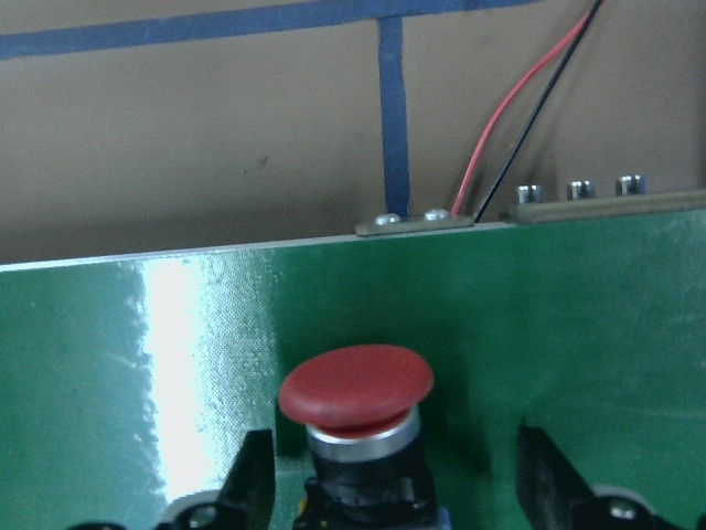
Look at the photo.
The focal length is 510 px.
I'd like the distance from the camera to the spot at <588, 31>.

20.2 cm

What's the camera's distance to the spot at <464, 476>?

15.5 cm

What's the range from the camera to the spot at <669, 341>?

14.6 cm

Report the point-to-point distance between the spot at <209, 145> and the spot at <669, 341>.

18.3 cm

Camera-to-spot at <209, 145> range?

21.8 cm

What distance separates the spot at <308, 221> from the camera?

21.9 cm

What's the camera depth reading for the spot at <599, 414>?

15.1 cm

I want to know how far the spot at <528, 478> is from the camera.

13.9 cm

